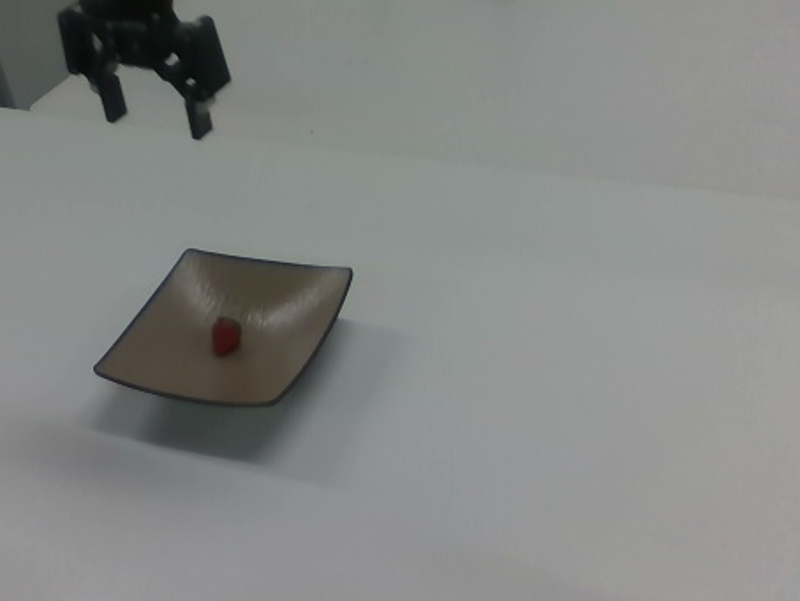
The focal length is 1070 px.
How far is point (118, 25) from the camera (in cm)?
84.4
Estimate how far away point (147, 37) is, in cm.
83.5
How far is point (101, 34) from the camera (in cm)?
86.1
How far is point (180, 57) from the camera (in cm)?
86.0
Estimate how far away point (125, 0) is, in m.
0.800
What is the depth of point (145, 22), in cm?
82.6
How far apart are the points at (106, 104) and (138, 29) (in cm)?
9.7
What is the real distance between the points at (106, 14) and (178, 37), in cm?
5.8
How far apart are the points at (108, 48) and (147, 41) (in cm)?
3.7
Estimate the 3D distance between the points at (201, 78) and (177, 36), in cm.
3.8
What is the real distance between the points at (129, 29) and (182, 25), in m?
0.047
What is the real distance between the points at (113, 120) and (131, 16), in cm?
13.5
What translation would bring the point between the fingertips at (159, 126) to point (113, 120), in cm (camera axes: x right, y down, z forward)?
-4.1, -0.6, 1.5
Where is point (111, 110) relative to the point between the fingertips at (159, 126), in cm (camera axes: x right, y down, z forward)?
-4.2, -1.4, 1.1
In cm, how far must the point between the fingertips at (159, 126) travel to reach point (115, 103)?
4.6
